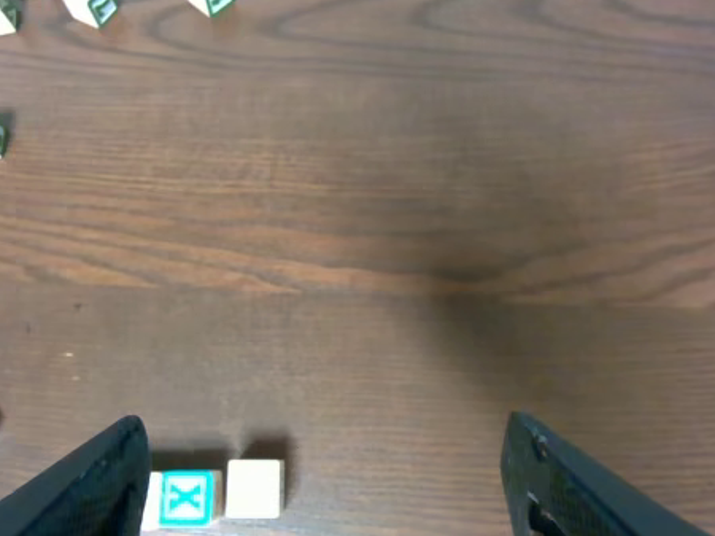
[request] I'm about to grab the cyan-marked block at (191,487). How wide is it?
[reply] 3.3 cm
